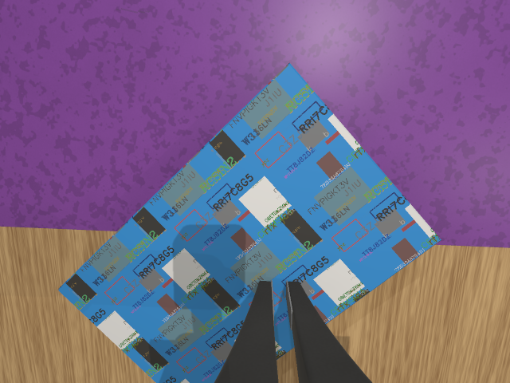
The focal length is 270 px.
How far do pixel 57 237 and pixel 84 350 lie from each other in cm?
8.3

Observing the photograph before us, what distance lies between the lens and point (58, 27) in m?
0.152

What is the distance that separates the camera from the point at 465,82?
0.143 metres

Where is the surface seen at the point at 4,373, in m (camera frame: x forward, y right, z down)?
(0.201, -0.183, 0.133)

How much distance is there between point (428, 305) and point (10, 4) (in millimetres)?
297

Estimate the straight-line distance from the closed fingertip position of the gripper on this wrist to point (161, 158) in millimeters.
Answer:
100

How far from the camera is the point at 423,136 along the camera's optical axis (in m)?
0.150

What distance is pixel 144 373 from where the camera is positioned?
0.629 ft

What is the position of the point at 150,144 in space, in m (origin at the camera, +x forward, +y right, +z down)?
(0.161, -0.062, -0.028)

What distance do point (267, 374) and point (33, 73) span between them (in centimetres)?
19.5

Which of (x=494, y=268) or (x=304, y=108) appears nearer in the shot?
(x=304, y=108)

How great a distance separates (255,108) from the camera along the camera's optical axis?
0.131 metres

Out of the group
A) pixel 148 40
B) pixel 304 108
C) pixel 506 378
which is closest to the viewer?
pixel 304 108

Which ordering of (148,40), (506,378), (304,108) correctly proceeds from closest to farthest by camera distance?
(304,108) < (148,40) < (506,378)

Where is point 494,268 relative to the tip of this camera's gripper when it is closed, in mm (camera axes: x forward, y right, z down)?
(13, 126, -7)

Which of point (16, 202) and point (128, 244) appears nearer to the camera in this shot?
point (128, 244)

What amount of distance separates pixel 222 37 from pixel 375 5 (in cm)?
8.0

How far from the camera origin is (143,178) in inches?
6.51

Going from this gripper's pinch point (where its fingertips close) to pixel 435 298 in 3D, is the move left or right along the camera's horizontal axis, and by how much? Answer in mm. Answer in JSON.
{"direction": "right", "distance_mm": 96}

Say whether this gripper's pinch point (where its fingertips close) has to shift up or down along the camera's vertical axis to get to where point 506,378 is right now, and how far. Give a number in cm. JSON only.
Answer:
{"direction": "down", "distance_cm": 6.6}

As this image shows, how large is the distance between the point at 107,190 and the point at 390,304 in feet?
0.614

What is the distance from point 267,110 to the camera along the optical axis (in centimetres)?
13.1

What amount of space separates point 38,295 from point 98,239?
0.205 feet

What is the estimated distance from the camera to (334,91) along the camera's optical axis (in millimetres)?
148

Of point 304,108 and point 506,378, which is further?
point 506,378

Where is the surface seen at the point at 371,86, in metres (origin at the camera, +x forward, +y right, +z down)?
(0.147, 0.062, -0.056)

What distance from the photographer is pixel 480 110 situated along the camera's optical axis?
0.145m
